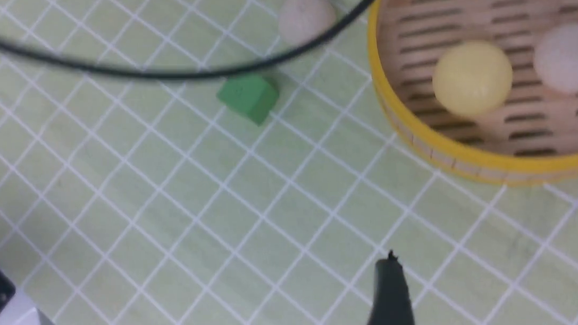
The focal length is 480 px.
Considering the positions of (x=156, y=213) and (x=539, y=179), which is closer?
(x=539, y=179)

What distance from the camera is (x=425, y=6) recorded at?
15.43 inches

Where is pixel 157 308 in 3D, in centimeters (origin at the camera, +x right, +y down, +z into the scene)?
(-11.5, 12.9, 42.5)

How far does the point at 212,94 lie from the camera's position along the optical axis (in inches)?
18.03

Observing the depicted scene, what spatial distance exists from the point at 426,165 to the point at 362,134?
0.059 metres

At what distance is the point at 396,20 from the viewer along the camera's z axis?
395 millimetres

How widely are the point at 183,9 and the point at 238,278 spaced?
26.9 cm

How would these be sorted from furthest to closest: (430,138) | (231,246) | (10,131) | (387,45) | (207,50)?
(10,131) → (207,50) → (231,246) → (387,45) → (430,138)

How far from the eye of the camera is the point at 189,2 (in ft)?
1.603

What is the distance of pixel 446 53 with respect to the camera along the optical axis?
0.352 m

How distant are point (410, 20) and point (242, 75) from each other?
146 millimetres

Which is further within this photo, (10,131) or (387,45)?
(10,131)

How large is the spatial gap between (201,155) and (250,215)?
0.075m

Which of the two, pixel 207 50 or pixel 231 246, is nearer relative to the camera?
pixel 231 246

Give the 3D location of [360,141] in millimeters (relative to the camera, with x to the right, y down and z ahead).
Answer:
(61, -18, 410)

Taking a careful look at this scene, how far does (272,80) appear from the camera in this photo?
0.446 metres

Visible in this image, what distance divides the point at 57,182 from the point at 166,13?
19.9 cm

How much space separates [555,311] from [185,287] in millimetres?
296

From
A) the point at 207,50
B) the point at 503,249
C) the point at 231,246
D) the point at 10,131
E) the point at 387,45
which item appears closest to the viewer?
the point at 503,249

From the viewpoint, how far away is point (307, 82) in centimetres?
43.6

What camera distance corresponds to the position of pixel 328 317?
38.5 centimetres

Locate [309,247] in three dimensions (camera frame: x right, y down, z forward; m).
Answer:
(0.017, 0.072, 0.402)

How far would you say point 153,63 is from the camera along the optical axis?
19.04 inches
